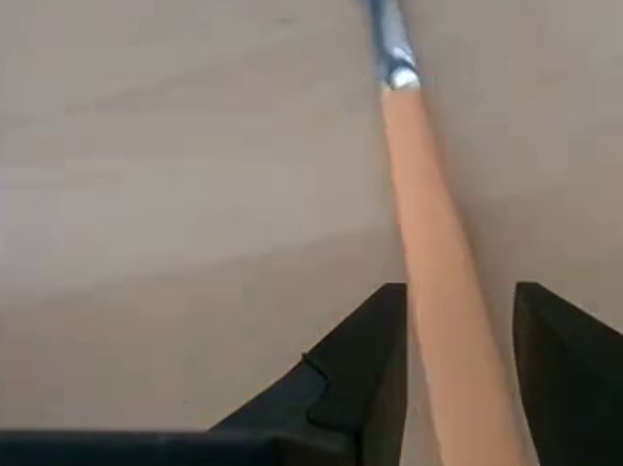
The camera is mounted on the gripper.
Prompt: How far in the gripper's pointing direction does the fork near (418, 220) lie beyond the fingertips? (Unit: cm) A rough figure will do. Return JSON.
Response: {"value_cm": 5}

